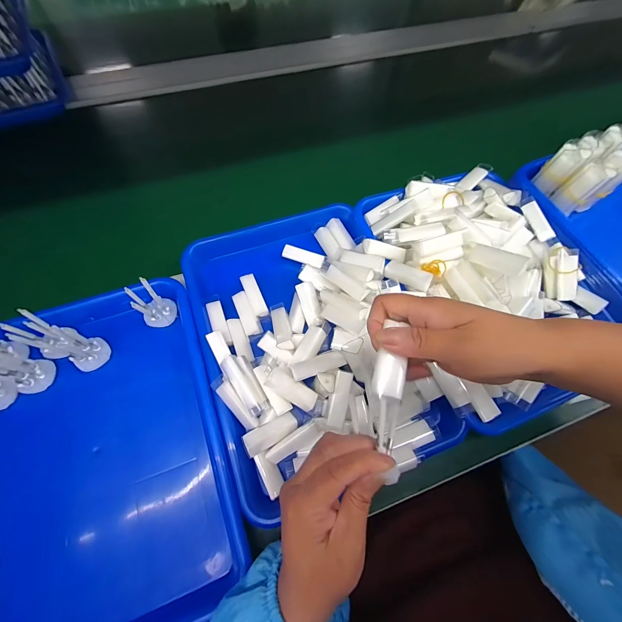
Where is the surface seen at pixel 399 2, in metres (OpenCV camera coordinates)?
(0.296, -1.030, 0.968)

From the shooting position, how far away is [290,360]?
0.324 metres

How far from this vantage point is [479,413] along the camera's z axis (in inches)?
11.83

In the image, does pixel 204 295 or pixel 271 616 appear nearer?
pixel 271 616

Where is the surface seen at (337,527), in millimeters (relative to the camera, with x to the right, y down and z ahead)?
(18, 145, 194)

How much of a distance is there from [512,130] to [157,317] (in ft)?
7.286

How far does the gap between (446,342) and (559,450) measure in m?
0.769

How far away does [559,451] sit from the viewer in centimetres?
68.3

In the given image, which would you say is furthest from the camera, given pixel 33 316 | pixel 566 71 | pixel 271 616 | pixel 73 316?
pixel 566 71

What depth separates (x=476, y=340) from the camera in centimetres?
17.9

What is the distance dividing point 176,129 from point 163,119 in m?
0.028

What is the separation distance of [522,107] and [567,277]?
1.946m

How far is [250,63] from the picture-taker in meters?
1.024

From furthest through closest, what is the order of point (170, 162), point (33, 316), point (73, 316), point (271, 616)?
point (170, 162), point (73, 316), point (33, 316), point (271, 616)

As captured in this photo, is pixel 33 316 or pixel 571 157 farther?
pixel 571 157

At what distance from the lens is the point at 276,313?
0.350m

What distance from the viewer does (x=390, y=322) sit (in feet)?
0.707

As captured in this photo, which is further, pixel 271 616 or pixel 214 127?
pixel 214 127

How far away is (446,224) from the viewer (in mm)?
358

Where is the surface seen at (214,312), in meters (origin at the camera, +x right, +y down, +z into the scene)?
(-0.116, 0.002, 0.352)

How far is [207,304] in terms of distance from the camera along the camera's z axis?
1.157 feet

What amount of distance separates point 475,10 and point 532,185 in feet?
6.069

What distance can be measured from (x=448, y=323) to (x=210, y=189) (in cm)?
69.1
